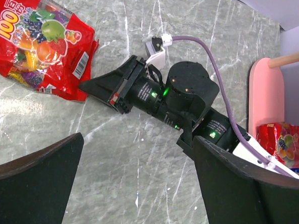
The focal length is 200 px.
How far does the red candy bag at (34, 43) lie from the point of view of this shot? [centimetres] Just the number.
30.2
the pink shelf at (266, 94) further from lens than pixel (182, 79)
yes
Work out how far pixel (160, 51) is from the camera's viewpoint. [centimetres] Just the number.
36.5
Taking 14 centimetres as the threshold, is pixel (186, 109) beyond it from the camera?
yes
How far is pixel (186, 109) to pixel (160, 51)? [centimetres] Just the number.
13.4
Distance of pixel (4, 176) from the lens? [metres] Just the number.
0.068
